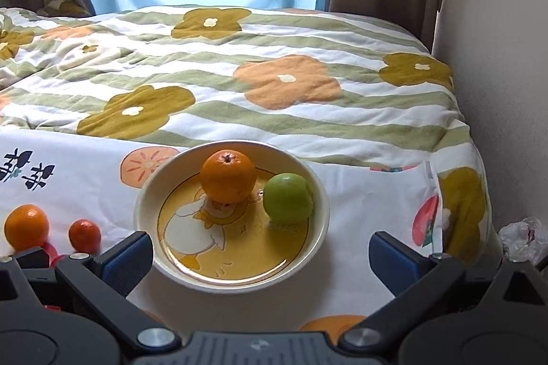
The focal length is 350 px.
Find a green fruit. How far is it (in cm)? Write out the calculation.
Position in the image: (288, 201)
Edge pixels: (288, 173), (288, 223)
Size in the image = 223 - 173 = 50 px
Actual size ≈ 5.1 cm
Distance = focal length × actual size / size in the image = 350 × 5.1 / 50 = 35.7 cm
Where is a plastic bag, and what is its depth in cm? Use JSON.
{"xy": [527, 240], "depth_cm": 61.3}
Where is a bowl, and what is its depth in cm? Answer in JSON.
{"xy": [210, 246], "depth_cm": 35.0}
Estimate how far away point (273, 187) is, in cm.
35.2
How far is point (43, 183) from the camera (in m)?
0.421
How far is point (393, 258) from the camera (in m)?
0.110
